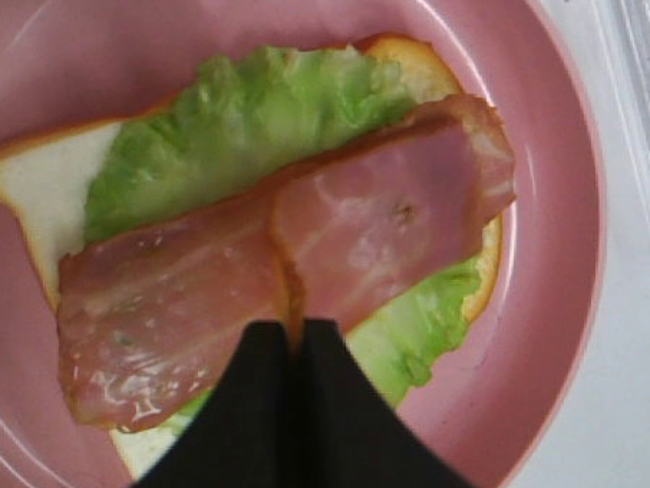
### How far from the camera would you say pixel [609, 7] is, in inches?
~10.1 inches

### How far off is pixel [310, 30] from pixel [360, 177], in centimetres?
~5.2 centimetres

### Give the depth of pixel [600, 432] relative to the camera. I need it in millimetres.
~292 millimetres

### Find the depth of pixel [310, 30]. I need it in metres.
~0.206 metres

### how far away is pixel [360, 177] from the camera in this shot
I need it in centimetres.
~18.4 centimetres

